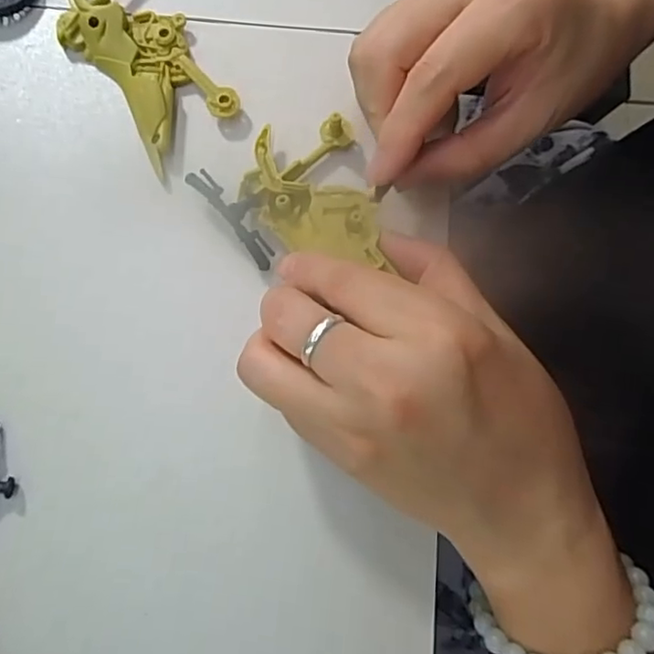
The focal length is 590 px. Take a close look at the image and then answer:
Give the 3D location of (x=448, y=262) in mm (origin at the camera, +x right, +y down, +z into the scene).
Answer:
(42, -24, 217)

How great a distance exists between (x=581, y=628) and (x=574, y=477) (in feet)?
0.15

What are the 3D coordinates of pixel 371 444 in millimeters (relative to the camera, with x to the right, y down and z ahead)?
(11, 33, 176)

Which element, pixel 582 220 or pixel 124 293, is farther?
pixel 582 220

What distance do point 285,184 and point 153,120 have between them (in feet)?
0.21

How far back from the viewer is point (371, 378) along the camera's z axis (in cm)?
16.8

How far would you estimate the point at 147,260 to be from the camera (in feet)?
0.80

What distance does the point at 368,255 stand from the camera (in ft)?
0.74

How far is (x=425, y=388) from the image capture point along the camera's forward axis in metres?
0.17

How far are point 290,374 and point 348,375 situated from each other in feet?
0.07

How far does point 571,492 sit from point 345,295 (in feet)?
0.30

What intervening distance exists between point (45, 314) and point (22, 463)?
5.9cm

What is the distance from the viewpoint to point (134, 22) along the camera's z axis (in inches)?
9.60

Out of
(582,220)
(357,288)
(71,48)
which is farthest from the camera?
(582,220)

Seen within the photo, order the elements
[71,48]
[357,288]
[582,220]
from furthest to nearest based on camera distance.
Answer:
1. [582,220]
2. [71,48]
3. [357,288]

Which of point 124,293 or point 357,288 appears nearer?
point 357,288

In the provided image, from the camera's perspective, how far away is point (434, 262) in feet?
0.71

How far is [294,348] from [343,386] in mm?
19

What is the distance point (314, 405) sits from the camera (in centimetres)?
17.8

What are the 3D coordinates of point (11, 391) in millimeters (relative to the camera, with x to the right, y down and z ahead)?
(-126, 25, 223)

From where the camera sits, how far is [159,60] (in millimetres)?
240

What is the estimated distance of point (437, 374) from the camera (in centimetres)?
16.4
